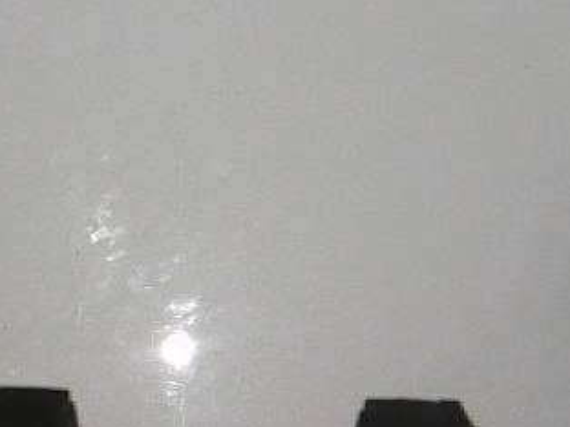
* **camera-to-point at (333, 44) distance:** 522 millimetres
* **the point at (8, 393) distance from lens:** 108 millimetres
* **larger camera distance the point at (147, 312) or the point at (52, 75):** the point at (52, 75)
* **the point at (105, 126)/the point at (79, 353) closer to camera:** the point at (79, 353)
* **direct distance the point at (52, 75)–the point at (105, 126):** 56 millimetres
* **estimated depth of the point at (358, 298):** 417 millimetres
* **measured distance the point at (147, 312) to the point at (79, 353):** 36 millimetres
